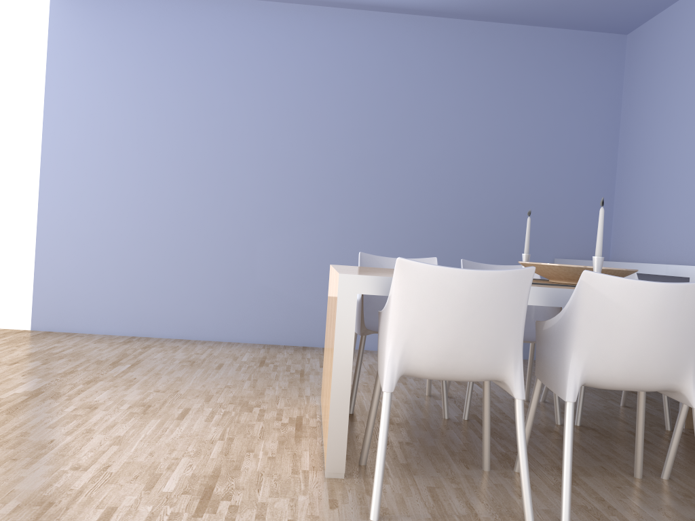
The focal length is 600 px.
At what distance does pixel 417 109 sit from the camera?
4.81 meters

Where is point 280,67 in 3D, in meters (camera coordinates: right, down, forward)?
(-0.53, -1.52, 4.74)

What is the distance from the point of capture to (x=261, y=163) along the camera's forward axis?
4.75 m

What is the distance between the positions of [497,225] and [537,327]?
2.73 meters

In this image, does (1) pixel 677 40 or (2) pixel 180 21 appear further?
(2) pixel 180 21

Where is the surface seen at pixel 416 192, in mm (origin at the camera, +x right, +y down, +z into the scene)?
(552, -547, 4825)

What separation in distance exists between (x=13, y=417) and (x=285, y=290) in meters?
2.46

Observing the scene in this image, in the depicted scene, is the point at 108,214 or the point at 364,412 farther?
the point at 108,214

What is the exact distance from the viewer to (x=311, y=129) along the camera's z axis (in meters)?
4.76

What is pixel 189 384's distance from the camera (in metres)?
3.31

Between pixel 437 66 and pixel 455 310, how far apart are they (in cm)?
345

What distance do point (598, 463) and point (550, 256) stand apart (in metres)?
2.67

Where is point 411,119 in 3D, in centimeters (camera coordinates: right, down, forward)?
(51, -113, 481)

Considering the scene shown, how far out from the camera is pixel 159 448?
2.29m

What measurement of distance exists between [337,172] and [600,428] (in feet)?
8.89

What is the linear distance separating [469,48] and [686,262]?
2.29m

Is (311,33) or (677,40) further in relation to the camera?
(311,33)

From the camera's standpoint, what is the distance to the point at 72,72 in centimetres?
464

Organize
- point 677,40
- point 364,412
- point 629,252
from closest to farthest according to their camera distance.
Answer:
point 364,412 → point 677,40 → point 629,252

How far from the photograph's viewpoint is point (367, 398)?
3270 mm

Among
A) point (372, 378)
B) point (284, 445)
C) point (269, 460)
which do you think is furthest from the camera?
point (372, 378)

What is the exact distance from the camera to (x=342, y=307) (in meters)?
2.10

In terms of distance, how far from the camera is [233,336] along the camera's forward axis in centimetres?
477
